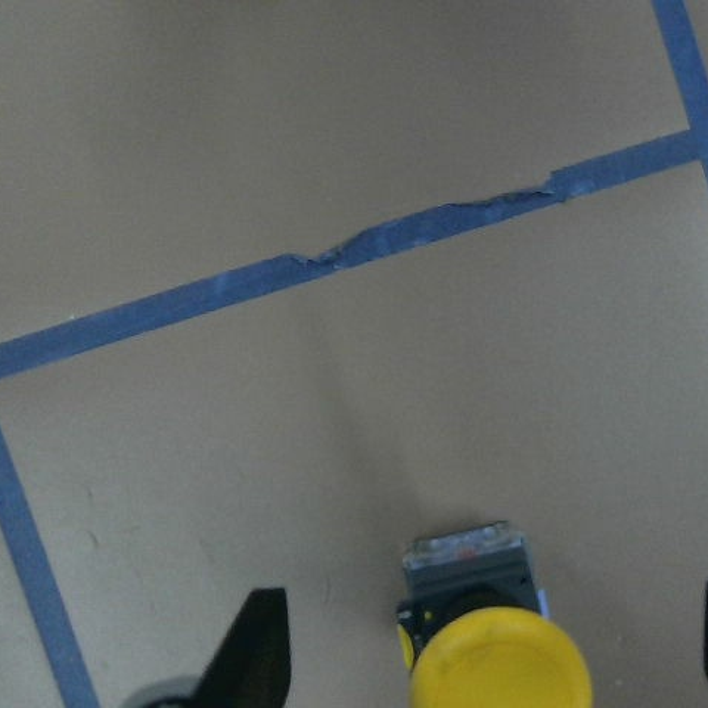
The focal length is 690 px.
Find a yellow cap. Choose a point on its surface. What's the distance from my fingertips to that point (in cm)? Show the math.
Where the fingertips would meet: pixel (491, 601), depth ≈ 16.0 cm
Yellow cap: pixel (499, 657), depth ≈ 16.0 cm
Forward = object depth - fingertip depth = 16.0 - 16.0 = 0.0 cm
Right of the fingertips ≈ 0.2 cm
Down from the fingertips ≈ 1.3 cm
Total distance = √(forward² + right² + down²) = √(0.0² + 0.2² + 1.3²) = 1.3 cm
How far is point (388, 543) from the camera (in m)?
0.21
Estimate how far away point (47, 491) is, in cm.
20.8
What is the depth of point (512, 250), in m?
0.21
